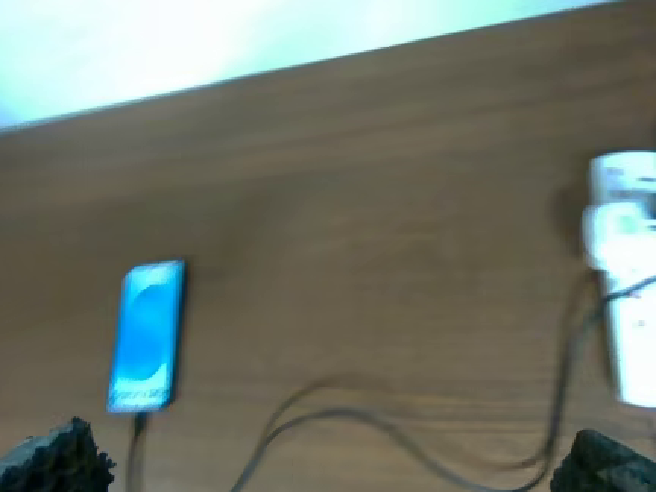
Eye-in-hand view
Query: Left or right of the gripper: the white adapter? Tell me briefly.
Result: Right, judging by the image.
Query: What distance is the white adapter from the camera at in cm? Tell me briefly.
Result: Approximately 36.5cm.
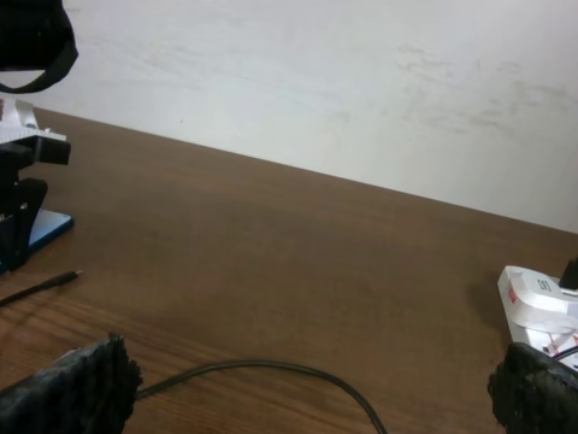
Query: Left or right of the gripper: the white adapter at <550, 311>? Tell me briefly.
Result: Right, judging by the image.
Query: What distance is the white adapter at <550, 311> from the camera at in cm? Tell me briefly.
Result: Approximately 33.0cm.
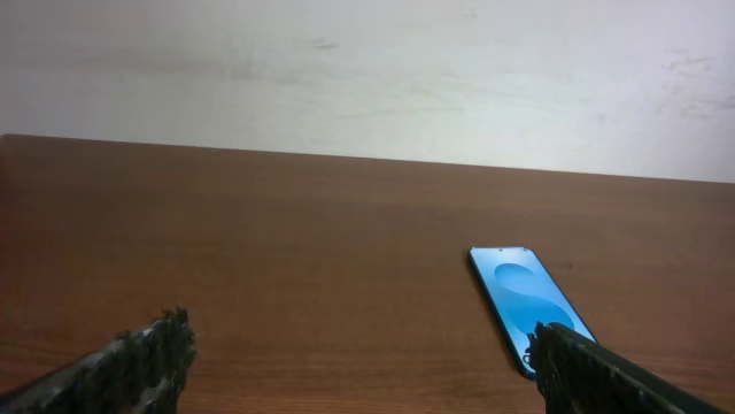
Query: Left or right of the gripper: the phone? Tell me briefly.
Result: Right, judging by the image.
Query: What distance is the phone from the camera at in cm? Tell me briefly.
Result: Approximately 34.4cm.
